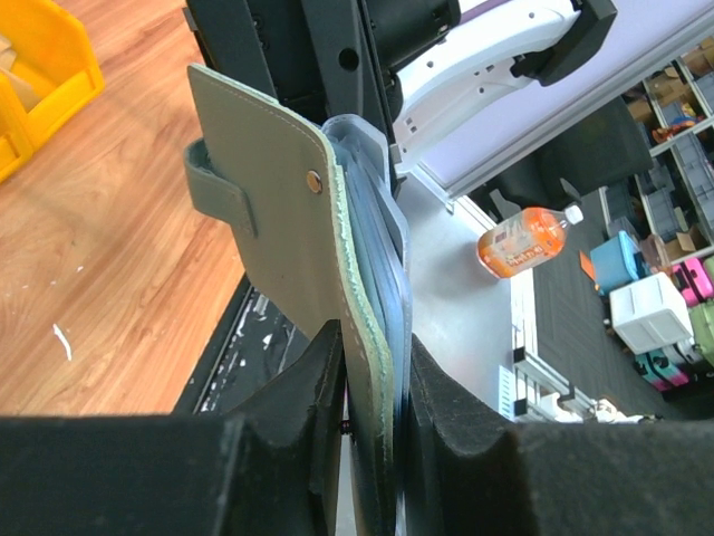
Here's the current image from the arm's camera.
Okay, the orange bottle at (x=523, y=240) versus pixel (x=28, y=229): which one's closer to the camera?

I'd say pixel (x=28, y=229).

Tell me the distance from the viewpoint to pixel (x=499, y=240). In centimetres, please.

Somewhere near 93.3 centimetres.

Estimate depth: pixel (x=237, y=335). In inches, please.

Around 20.9 inches.

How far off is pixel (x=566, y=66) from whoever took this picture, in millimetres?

That's 441 millimetres.

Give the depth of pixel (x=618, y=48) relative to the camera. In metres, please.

I'd estimate 0.735 metres.

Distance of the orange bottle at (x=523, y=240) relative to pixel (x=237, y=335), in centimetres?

59.2 centimetres

